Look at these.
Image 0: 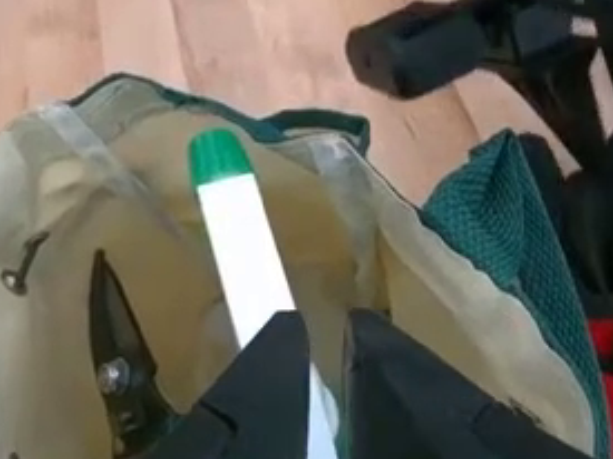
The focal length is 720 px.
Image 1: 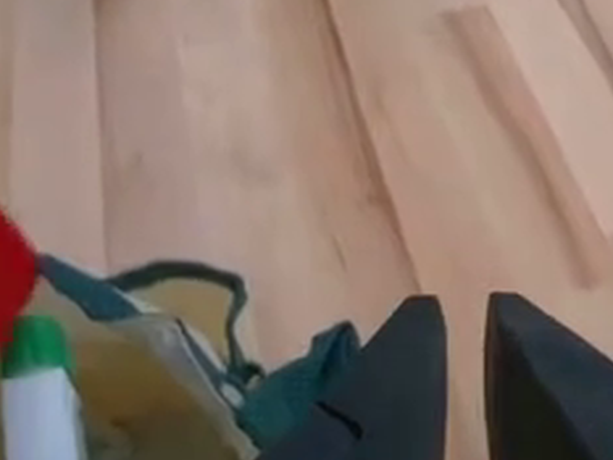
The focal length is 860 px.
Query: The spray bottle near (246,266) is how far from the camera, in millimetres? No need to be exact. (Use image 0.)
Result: 161 millimetres
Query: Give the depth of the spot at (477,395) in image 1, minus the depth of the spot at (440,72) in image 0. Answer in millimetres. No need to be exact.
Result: 114 millimetres
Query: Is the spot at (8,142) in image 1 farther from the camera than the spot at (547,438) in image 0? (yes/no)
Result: Yes
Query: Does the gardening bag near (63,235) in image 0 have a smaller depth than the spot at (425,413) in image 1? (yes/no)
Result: No
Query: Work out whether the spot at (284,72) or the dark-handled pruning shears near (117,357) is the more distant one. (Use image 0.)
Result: The spot at (284,72)
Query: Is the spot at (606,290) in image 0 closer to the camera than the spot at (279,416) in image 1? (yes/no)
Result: No
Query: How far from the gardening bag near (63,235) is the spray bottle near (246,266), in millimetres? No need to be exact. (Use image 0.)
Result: 102 millimetres
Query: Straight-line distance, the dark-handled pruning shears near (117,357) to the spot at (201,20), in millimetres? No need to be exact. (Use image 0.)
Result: 252 millimetres
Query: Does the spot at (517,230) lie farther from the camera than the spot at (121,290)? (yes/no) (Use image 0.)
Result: No
